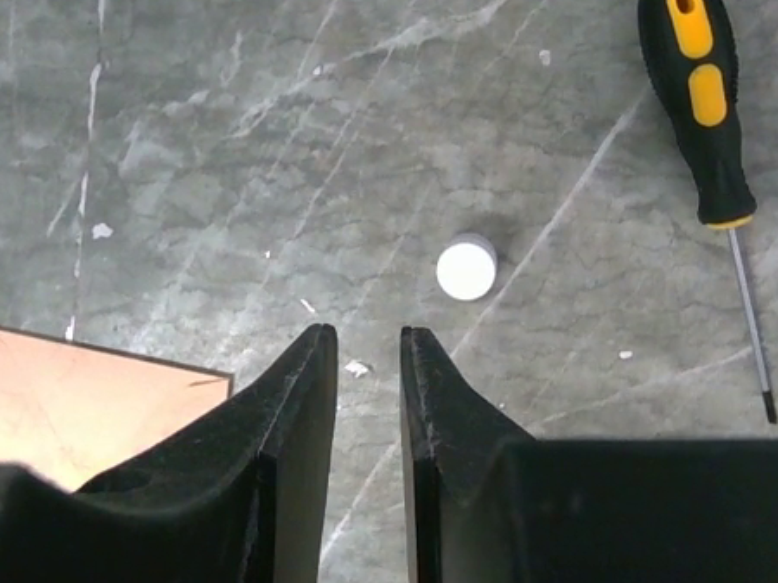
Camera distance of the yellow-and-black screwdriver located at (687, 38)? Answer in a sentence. It's about 0.223 m away.
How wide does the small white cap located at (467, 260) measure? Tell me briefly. Somewhere near 0.019 m.
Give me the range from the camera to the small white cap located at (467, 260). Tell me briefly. 0.250 m or so.
